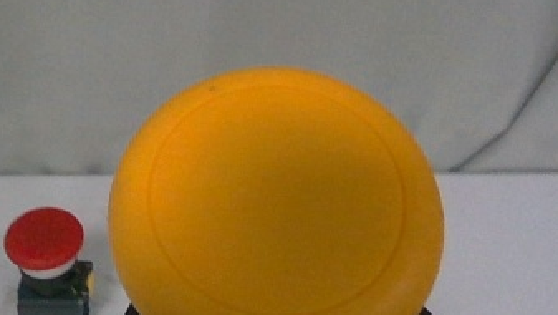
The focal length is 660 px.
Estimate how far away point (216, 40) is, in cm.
35.8
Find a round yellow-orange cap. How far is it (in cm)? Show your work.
Pixel: (275, 211)
Endpoints: (110, 225), (442, 225)
Size in pixels = 442 − 110 = 332 px
Physical size ≈ 3.7 cm
Distance from the camera = focal length × physical size / size in pixels = 660 × 3.7 / 332 = 7.4 cm
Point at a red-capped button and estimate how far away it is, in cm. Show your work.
Pixel: (43, 236)
Endpoints: (6, 251), (81, 226)
Size in pixels = √((81 − 6)² + (251 − 226)²) = 79 px
Physical size ≈ 3.7 cm
Distance from the camera = focal length × physical size / size in pixels = 660 × 3.7 / 79 = 30.9 cm
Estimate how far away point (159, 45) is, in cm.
35.8
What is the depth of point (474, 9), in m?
0.353
